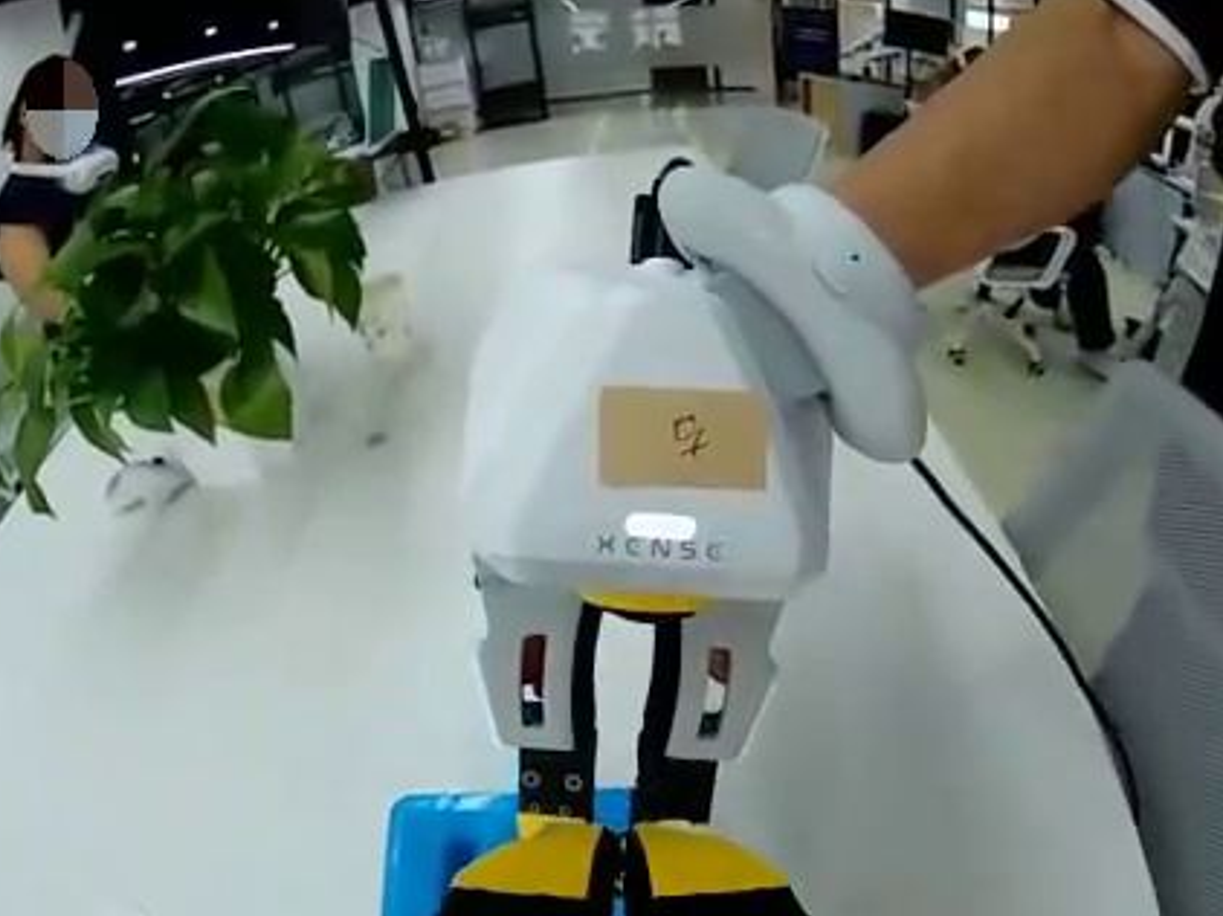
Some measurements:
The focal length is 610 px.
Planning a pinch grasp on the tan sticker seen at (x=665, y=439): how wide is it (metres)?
0.015m

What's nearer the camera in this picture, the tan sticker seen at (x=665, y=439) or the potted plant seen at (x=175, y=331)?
the tan sticker

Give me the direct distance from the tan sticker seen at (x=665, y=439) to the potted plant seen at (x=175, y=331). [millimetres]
424mm

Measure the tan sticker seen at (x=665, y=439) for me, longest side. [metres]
0.025m

